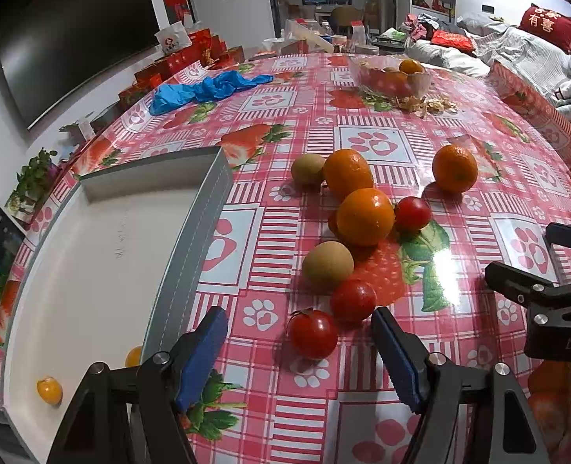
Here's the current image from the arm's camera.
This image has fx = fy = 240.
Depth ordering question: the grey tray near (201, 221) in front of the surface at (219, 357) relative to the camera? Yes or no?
no
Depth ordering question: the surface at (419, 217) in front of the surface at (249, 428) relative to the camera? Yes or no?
no
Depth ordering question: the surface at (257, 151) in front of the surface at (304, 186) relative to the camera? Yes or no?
no
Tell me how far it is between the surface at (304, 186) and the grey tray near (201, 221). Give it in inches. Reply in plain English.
Around 3.3 inches, point to point.
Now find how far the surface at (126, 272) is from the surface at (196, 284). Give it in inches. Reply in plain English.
Somewhere around 2.7 inches.
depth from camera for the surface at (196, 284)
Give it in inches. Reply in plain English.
I'd say 5.5 inches.
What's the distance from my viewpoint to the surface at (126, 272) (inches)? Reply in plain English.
That's 6.1 inches.
